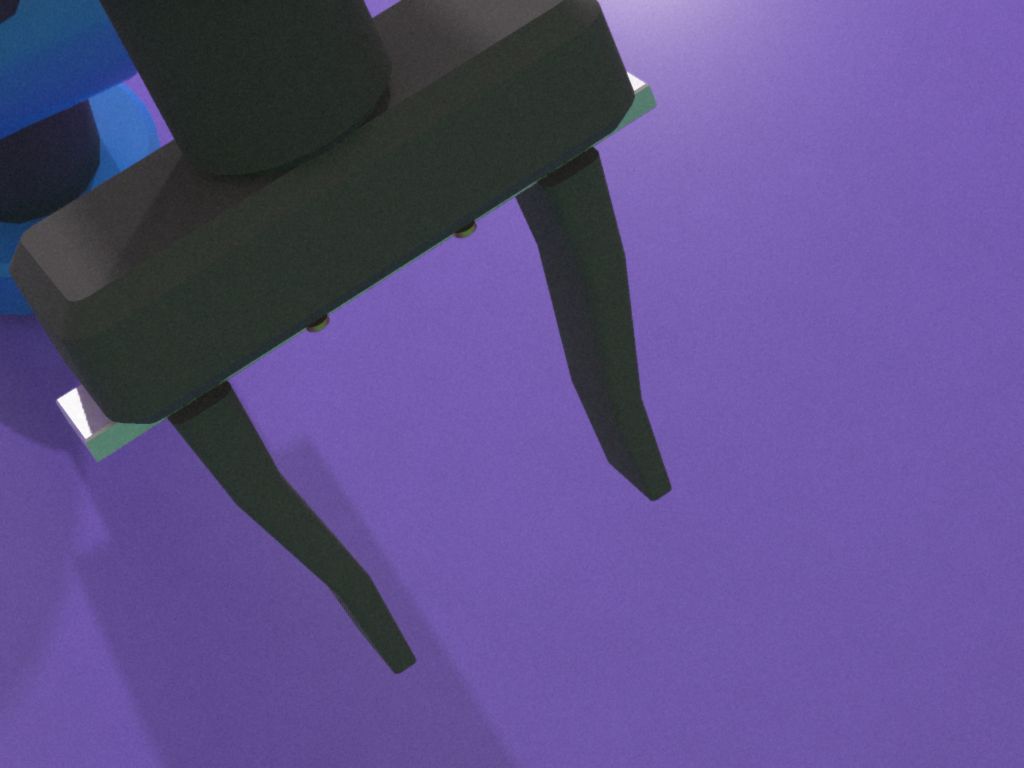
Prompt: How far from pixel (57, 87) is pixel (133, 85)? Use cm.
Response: In the real scene, pixel (133, 85) and pixel (57, 87) are separated by 15.1cm, point to point.

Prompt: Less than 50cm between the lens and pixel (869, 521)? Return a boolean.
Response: False

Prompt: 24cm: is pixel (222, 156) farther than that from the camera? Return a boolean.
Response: True

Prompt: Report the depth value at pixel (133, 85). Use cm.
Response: Pixel (133, 85) sits 108.1cm from the camera.

